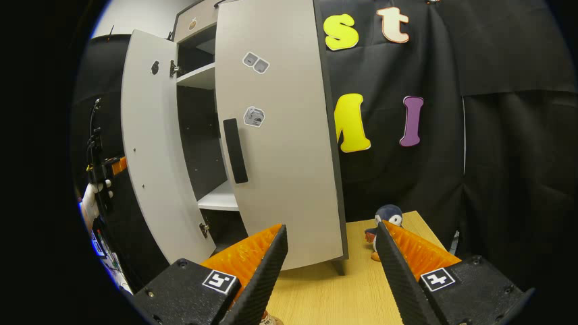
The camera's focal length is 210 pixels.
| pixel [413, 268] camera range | 76 mm. |
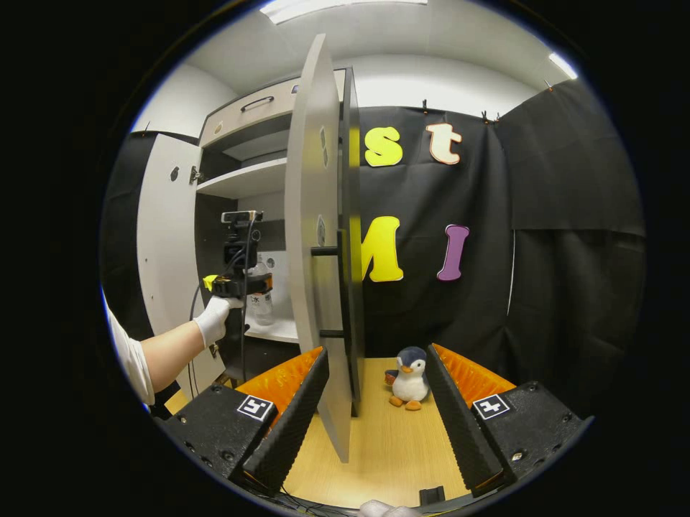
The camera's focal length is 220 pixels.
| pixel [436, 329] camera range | 1021 mm. |
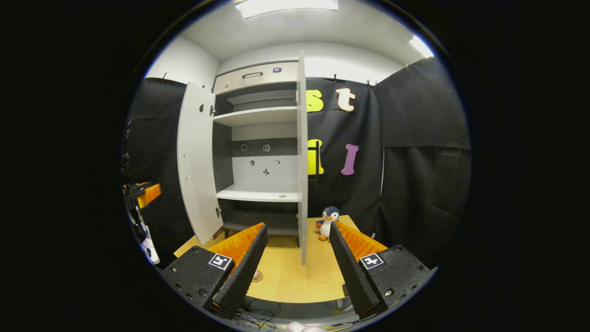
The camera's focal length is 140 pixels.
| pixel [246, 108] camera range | 827 mm. |
